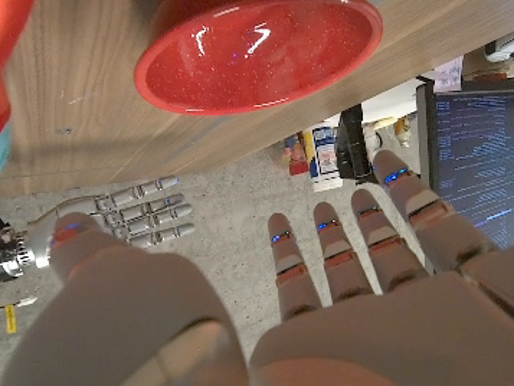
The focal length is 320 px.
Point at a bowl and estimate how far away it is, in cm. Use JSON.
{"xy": [265, 28], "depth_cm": 24.8}
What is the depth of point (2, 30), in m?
0.114
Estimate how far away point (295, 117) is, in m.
0.588
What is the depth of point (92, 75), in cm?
28.5
